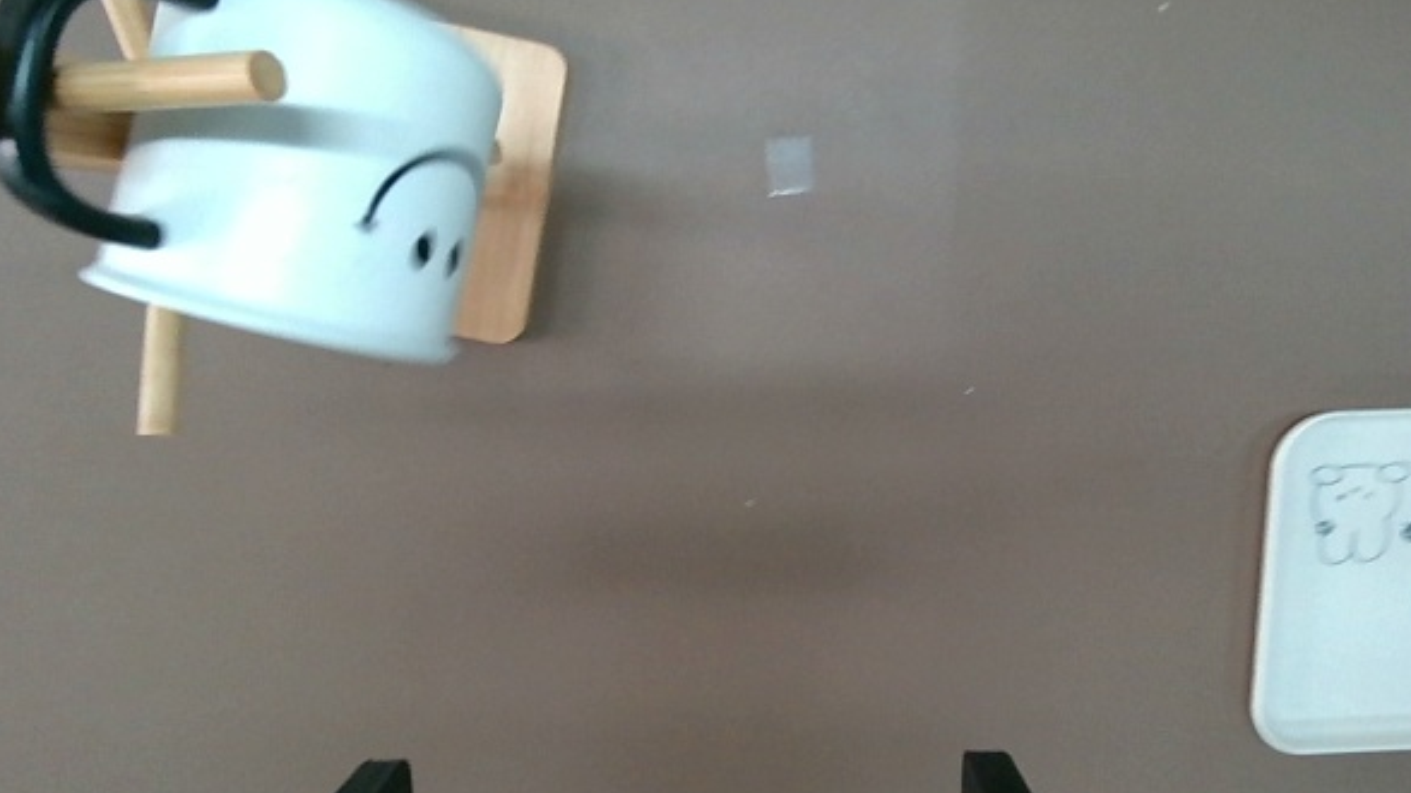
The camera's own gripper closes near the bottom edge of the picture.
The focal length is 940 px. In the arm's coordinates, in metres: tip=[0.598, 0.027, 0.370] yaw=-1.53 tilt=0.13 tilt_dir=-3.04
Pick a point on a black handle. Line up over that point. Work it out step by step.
Black handle: pixel (37, 6)
Where the gripper would land: (728, 391)
Offset right in the image ≈ -0.131 m
Offset up in the image ≈ 0.141 m
Image right, in the arm's axes = (cos(yaw), sin(yaw)) = (cos(-1.53), sin(-1.53)) = (0.041, -0.999)
Image up, in the arm's axes = (-sin(yaw), cos(yaw)) = (0.999, 0.041)
Move = offset right * image right + offset up * image up = -0.131 * (0.041, -0.999) + 0.141 * (0.999, 0.041) = (0.135, 0.137) m
Goal = tip + move = (0.598, 0.027) + (0.135, 0.137) = (0.733, 0.164) m
Distance to move = sqrt(0.135^2 + 0.137^2) = 0.192 m
Lined up to begin with (within 0.02 m)? 0.192 >= 0.02, so no
